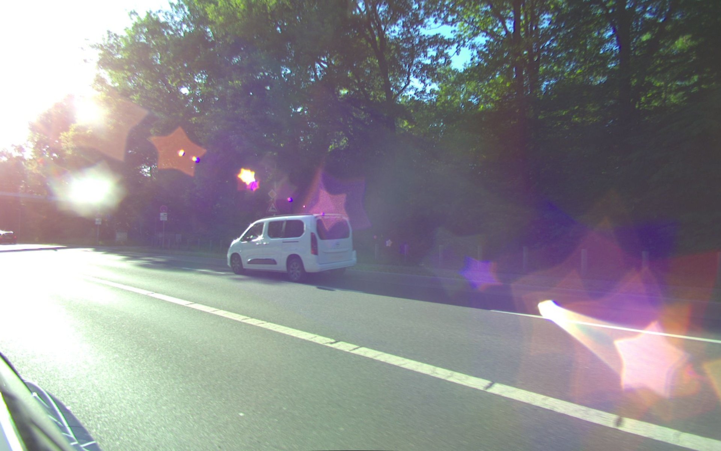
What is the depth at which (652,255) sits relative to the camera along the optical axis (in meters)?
12.5

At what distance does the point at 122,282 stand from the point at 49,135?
167ft

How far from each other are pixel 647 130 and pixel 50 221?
244ft

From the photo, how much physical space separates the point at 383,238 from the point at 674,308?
591cm

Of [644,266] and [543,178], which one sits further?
[543,178]

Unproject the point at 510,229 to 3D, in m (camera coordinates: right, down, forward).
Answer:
(6.01, 0.20, 14.50)

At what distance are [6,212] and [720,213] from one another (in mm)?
105606

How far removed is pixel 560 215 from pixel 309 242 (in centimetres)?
1005

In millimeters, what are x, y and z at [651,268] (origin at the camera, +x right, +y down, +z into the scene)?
(9748, 1408, 12307)

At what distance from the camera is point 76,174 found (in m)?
45.1

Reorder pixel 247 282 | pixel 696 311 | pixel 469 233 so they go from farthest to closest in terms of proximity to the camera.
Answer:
pixel 469 233 → pixel 247 282 → pixel 696 311

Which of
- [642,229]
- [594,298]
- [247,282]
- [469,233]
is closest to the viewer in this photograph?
[594,298]

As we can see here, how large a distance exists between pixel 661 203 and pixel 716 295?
5.51m

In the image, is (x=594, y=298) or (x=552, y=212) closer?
(x=594, y=298)

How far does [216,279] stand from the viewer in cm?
1121

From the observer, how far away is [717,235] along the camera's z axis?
35.9 ft

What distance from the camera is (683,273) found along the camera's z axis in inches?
458

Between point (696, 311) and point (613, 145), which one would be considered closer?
point (696, 311)

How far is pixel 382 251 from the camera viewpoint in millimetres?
9736

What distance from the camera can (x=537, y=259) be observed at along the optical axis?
1455cm

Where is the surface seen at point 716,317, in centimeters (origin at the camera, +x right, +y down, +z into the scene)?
(556, 139, 575)

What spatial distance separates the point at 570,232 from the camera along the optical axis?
13.4 metres

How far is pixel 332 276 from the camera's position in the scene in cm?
916
